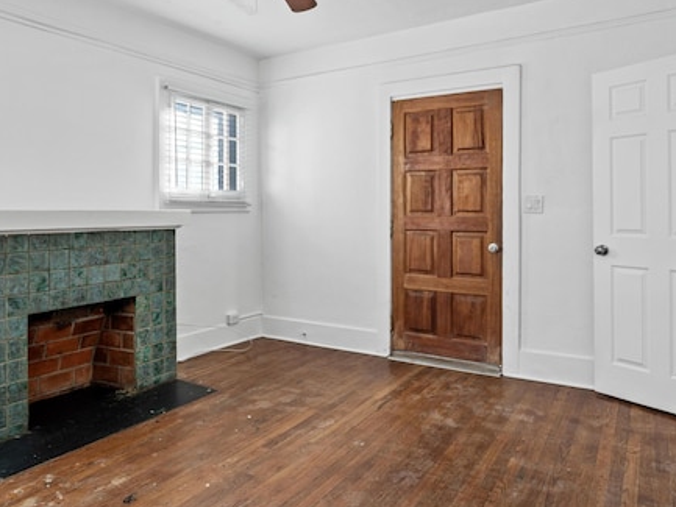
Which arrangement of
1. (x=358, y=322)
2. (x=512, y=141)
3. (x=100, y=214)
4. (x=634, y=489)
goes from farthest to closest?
(x=358, y=322) → (x=512, y=141) → (x=100, y=214) → (x=634, y=489)

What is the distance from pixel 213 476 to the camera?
95.7 inches

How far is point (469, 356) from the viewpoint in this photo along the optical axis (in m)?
4.09

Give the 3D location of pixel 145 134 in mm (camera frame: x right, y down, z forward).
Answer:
(-1412, -872, 3848)

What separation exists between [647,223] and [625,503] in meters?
1.64

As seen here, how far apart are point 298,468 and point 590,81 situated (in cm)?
295

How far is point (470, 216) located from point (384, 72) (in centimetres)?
136

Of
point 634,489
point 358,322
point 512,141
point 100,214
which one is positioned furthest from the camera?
point 358,322

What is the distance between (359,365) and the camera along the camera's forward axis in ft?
13.6

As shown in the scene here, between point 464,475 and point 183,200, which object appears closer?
point 464,475

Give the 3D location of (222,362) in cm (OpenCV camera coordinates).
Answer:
(-89, 83, 414)

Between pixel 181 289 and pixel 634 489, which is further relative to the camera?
pixel 181 289

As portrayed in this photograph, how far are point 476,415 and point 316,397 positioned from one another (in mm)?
978

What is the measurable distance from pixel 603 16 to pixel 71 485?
3.98 meters

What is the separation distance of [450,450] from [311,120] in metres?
3.00

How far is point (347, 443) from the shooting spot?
2778mm

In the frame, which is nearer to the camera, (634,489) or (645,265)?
(634,489)

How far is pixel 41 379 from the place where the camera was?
10.9 ft

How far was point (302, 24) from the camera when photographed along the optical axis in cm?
397

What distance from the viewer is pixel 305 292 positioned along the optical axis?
4817 mm

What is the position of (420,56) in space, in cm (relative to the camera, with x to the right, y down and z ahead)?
(64, -153, 411)

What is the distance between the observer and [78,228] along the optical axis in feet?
9.83

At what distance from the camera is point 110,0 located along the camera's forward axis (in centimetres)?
344
